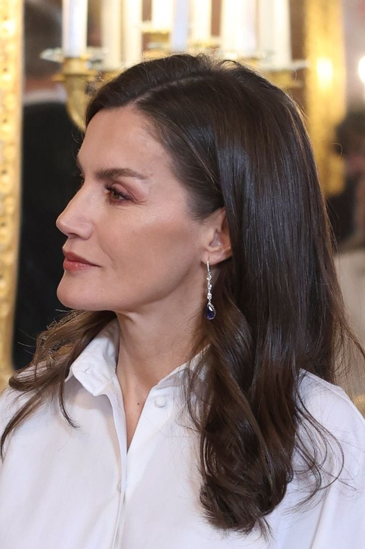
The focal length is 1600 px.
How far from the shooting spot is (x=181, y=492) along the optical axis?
2.51 metres

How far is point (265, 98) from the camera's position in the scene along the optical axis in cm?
276

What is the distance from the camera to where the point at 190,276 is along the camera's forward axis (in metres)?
2.75

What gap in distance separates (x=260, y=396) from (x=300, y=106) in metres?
1.96

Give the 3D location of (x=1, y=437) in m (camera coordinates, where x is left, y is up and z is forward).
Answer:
(0.33, -0.30, 2.90)

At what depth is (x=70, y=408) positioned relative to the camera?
9.34 ft

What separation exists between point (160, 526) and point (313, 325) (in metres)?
0.51

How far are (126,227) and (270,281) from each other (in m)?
0.27

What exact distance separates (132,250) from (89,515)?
17.2 inches

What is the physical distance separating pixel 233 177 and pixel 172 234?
140 mm

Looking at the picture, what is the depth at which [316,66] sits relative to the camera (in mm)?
4391

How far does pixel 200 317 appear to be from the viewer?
9.12 feet

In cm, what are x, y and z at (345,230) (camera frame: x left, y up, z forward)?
(-45, 12, 438)

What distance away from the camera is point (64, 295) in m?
2.62

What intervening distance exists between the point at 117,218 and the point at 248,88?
1.19 feet

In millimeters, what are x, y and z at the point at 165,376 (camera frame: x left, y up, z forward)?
(29, -175, 2748)

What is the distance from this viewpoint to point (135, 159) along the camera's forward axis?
260cm

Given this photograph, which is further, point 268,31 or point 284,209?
point 268,31

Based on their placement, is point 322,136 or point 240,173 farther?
point 322,136

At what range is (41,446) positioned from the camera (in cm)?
282

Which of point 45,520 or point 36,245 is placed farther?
point 36,245
